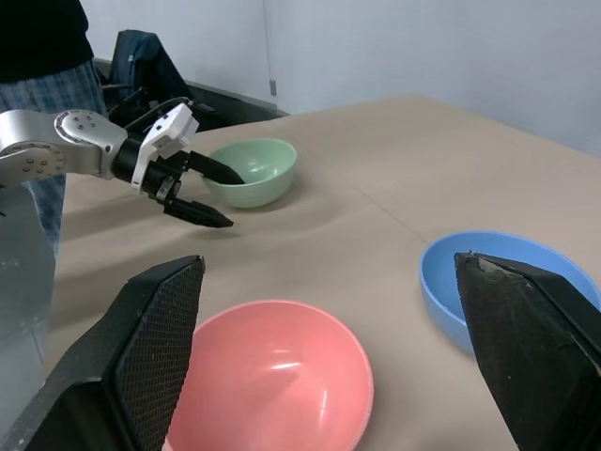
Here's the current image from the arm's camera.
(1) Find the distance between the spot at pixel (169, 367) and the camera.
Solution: 7.6 centimetres.
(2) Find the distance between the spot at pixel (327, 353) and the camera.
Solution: 27.7 centimetres.
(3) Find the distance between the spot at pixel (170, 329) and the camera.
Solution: 7.7 centimetres.
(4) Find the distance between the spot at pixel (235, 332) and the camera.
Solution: 27.3 centimetres.
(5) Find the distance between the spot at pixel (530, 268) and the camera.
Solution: 7.9 centimetres.
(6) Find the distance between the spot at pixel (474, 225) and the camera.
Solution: 43.7 centimetres.
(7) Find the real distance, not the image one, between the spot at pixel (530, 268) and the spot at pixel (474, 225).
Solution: 39.3 centimetres.
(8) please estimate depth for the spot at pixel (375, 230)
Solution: 43.7 centimetres.
